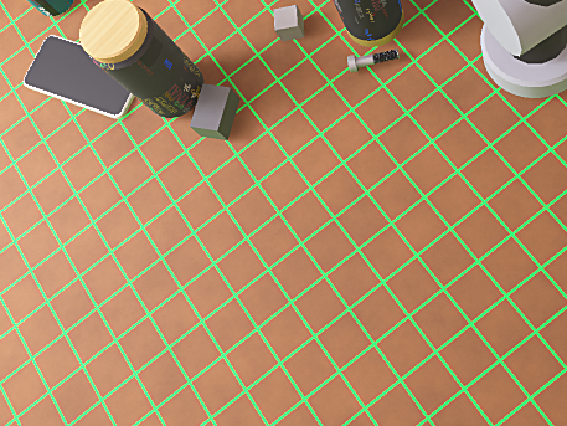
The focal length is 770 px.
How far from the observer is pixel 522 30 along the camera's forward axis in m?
0.65

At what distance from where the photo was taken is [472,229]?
75.8 centimetres

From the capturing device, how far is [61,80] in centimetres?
95.4

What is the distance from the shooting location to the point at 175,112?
88.2 cm

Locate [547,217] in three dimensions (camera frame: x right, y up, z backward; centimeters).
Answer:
(26.0, -0.5, -73.7)

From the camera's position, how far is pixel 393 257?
30.53 inches

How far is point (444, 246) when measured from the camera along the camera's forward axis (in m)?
0.76

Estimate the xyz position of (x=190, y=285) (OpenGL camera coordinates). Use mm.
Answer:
(-97, -75, -837)

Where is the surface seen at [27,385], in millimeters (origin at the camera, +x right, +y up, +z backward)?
(-267, -181, -864)

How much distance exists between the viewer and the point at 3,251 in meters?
0.92

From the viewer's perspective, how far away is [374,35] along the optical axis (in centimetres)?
82.3

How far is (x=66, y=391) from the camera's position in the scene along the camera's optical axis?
0.85 m
